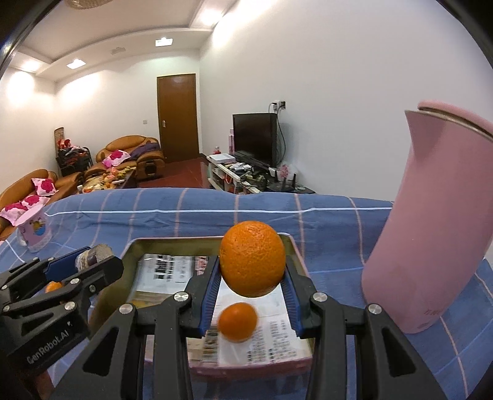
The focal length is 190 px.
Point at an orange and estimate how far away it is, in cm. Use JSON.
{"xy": [252, 253], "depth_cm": 9.5}
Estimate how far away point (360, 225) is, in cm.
24.2
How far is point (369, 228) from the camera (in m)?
0.239
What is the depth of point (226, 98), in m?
2.397
